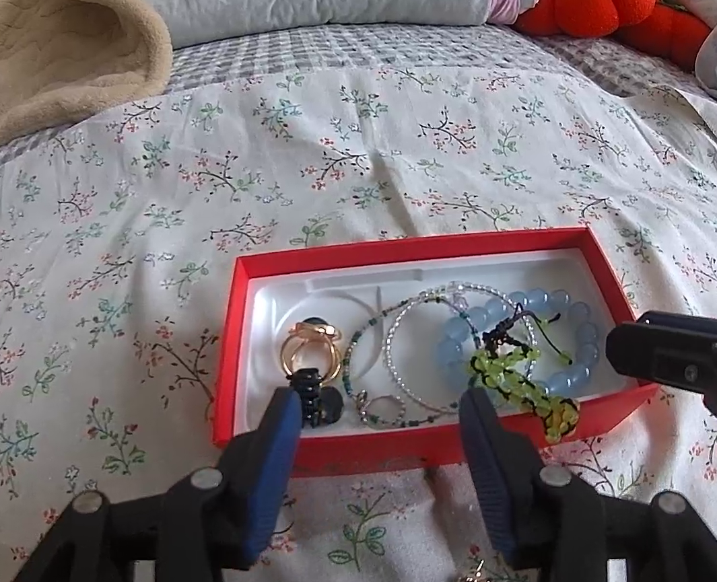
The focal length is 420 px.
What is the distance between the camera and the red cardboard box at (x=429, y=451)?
Around 15.5 centimetres.
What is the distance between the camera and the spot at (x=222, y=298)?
Around 24.6 centimetres.
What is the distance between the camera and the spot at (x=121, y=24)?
Around 37.8 centimetres.
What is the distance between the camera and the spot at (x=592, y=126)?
Around 36.5 centimetres.
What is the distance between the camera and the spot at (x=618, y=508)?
Around 6.4 centimetres.
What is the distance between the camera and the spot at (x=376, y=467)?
Around 17.0 centimetres.
